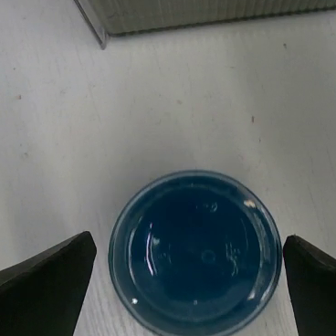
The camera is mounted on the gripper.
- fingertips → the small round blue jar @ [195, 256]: 0.7 cm.
